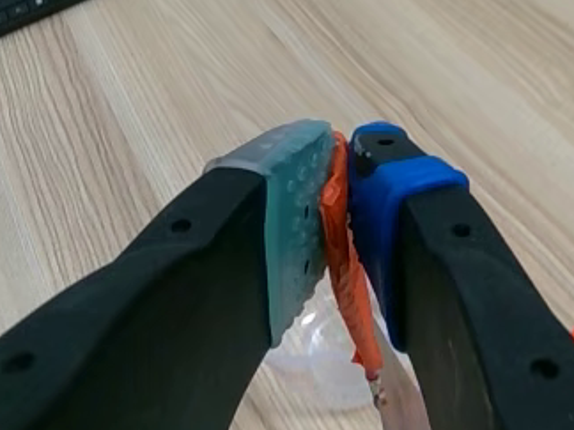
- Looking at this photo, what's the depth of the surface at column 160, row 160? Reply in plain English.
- It's roughly 52.7 cm from the lens.
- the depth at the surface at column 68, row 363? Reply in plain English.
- Roughly 7.0 cm from the viewpoint.
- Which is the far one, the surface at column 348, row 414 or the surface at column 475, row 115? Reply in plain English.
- The surface at column 475, row 115 is more distant.
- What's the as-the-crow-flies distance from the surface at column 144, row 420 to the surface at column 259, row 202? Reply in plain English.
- About 3.4 cm.
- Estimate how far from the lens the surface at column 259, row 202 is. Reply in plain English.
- It's 10.2 cm away.
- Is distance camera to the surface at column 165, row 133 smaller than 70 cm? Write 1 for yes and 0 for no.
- 1
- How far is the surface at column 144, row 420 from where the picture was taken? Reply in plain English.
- Roughly 8.1 cm from the viewpoint.
